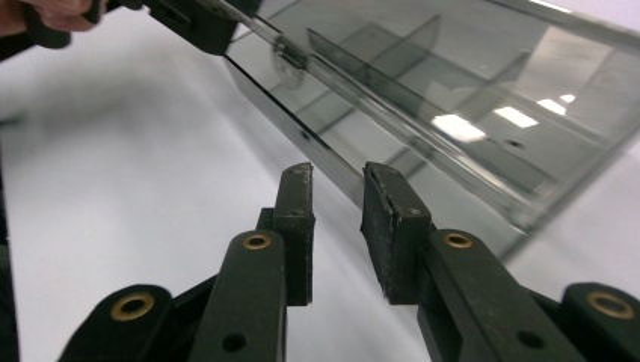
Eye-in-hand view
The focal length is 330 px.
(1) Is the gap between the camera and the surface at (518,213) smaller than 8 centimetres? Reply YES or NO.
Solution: NO.
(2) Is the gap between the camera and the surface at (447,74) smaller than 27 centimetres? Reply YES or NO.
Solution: YES.
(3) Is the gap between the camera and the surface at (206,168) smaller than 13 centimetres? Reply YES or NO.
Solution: NO.
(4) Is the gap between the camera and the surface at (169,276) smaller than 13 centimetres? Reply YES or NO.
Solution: NO.
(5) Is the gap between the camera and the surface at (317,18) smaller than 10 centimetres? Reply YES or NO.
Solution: NO.
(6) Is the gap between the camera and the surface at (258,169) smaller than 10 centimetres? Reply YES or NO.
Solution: NO.
